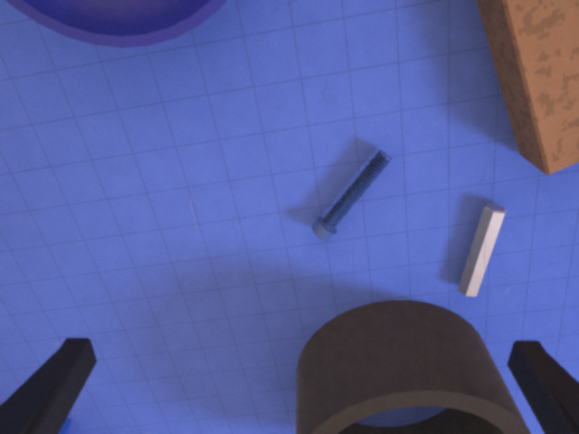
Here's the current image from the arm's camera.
Input: What distance is the bolt from the robot's fingertips?
Output: Approximately 8.1 centimeters.
Input: The gripper must shift which way to line up with the roll of tape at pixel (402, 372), left or right?
Output: It's right for the roll of tape.
Input: How far should the hand move laterally to line up with pixel (339, 99)?
Output: 1.3 centimeters to the right.
Input: Compute the lateral displacement of the driver bit from the center of the fingertips.
Output: 7.0 centimeters to the right to line up with the driver bit.
Input: Sideways and up-down adjustment to point the claw at pixel (83, 68)?
Output: Move 7.3 centimeters to the left and 4.1 centimeters up.
Input: Looking at the image, how far left or right of the fingertips is pixel (578, 327)?
Output: It's 12.5 centimeters to the right.
Input: If I want the jaws centered on the roll of tape vertically in the wrist view, how far up or down do I go?
Output: Looks like 5.5 centimeters down.
